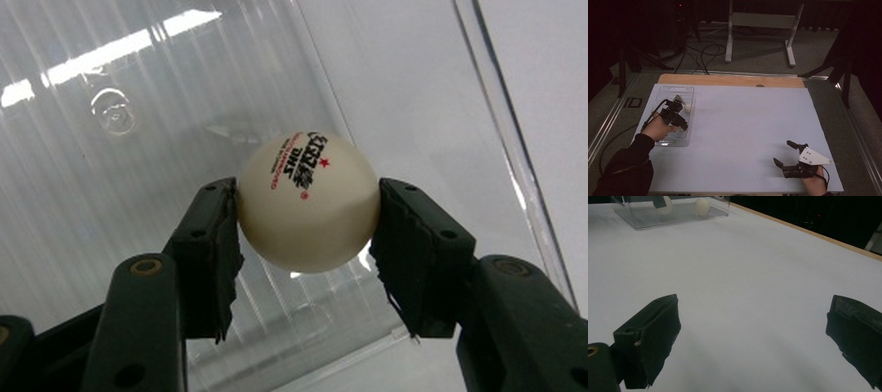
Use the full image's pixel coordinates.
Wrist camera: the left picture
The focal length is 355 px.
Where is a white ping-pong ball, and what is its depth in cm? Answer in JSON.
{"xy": [307, 201], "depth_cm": 8.9}
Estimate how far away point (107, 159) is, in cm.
12.8
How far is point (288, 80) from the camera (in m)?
0.131
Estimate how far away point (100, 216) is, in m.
0.131
